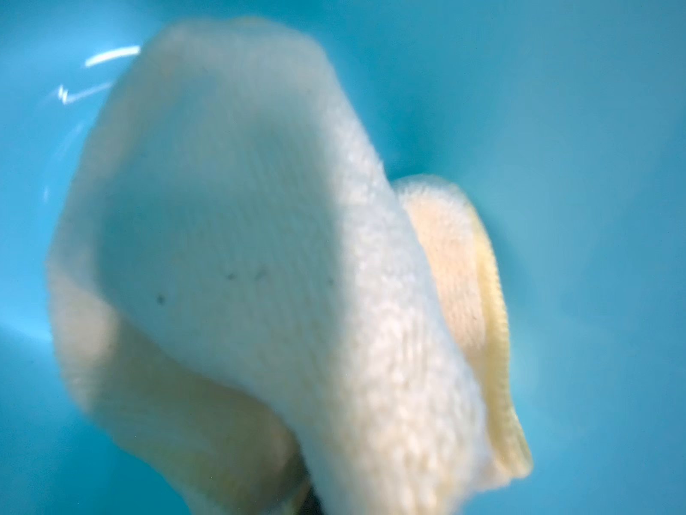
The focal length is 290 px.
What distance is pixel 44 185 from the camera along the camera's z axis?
0.101 m

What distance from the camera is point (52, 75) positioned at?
0.095 metres

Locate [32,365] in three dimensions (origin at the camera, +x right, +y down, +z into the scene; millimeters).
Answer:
(-110, 36, 108)

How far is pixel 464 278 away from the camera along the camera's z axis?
0.095m

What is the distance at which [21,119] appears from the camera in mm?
94

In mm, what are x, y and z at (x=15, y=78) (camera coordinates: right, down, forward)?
(-98, -50, 90)

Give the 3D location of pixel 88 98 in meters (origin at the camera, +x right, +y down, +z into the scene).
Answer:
(-0.087, -0.051, 0.102)

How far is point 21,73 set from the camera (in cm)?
9.1

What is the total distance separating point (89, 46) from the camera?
0.323 ft

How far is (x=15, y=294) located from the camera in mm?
102

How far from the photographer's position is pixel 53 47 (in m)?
0.094

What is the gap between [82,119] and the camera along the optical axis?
0.103 metres
